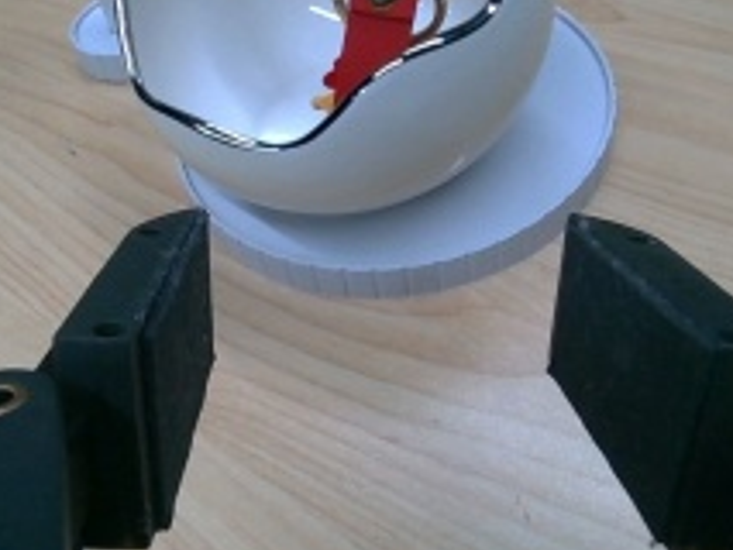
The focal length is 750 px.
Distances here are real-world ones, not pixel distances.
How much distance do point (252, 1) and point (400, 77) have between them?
0.12m

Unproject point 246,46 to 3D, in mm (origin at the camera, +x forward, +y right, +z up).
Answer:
(282, -46, 88)

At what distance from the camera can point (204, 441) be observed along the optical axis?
22.6 cm

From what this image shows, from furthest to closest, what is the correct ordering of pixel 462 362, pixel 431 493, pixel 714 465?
pixel 462 362 > pixel 431 493 > pixel 714 465

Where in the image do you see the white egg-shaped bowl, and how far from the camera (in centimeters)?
(352,132), 19.1 centimeters

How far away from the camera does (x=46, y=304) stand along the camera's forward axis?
26.6 cm

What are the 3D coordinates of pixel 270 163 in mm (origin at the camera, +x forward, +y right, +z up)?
(203, -27, 31)

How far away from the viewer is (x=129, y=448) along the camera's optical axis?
7.5 centimetres

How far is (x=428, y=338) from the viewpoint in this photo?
0.780 feet

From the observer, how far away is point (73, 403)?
0.242 ft

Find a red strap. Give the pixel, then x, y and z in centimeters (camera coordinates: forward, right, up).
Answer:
[376,1], at (18.0, 0.2, 6.7)

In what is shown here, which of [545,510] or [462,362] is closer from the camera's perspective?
[545,510]

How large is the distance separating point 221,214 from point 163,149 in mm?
64

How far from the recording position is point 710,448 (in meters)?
0.08

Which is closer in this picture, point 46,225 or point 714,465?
point 714,465

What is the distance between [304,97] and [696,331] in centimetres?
23.0

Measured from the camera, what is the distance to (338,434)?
22.3 cm

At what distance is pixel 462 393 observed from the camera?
22.6 cm
